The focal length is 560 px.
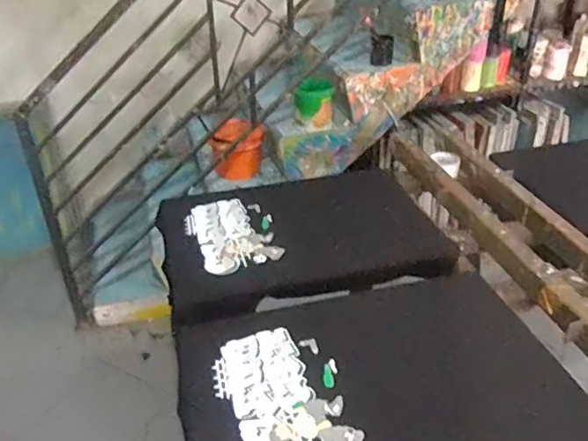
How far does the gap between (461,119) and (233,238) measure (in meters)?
1.691

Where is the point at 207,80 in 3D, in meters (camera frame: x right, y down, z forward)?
(-0.390, -0.630, 2.521)

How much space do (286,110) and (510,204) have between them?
104.6cm

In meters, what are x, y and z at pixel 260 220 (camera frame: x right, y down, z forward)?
(-0.079, 0.001, 1.316)

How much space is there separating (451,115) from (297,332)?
1.846m

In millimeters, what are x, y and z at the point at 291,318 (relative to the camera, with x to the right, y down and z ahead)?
(-5, 185, 1051)

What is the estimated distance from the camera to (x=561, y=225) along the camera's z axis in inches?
48.08

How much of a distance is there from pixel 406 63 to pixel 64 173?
1.372 meters

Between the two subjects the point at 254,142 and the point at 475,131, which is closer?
the point at 254,142

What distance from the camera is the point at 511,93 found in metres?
2.567

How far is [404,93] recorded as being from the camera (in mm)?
2194

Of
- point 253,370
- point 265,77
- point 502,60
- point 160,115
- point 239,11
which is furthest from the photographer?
point 160,115

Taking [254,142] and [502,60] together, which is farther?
[502,60]

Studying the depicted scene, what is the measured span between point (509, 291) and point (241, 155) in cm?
137.0

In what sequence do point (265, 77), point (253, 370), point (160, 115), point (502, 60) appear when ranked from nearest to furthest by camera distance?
1. point (253, 370)
2. point (265, 77)
3. point (502, 60)
4. point (160, 115)

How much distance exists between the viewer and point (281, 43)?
2.090 meters

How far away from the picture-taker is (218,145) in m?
2.206

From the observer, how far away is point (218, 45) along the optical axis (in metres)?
1.969

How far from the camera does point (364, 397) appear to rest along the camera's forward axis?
87.9 cm

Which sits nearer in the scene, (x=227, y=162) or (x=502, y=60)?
(x=227, y=162)

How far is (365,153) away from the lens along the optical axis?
2.283m

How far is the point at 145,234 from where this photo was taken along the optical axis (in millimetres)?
2300

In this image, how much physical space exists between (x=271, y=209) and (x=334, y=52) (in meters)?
1.021
